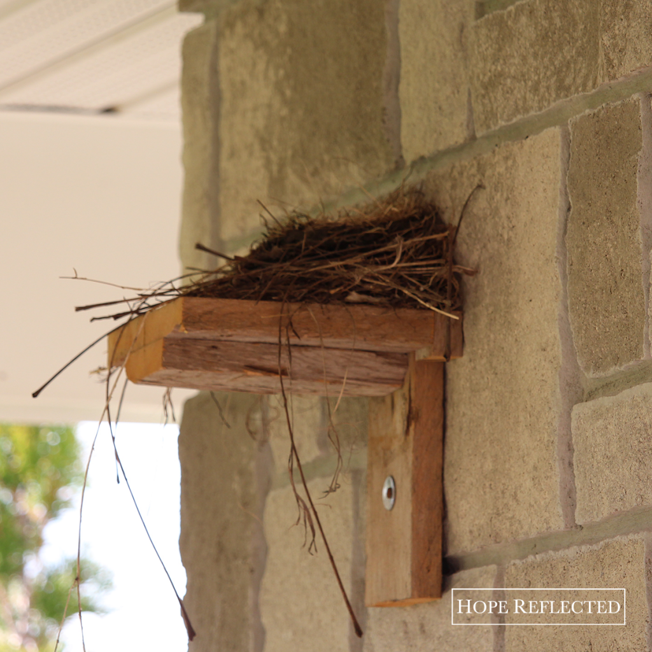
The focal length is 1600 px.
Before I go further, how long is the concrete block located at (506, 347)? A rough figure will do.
Roughly 28 centimeters.
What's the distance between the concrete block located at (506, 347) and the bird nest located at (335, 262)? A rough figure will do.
13 centimeters
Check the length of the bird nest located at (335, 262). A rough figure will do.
That's around 27 centimeters.
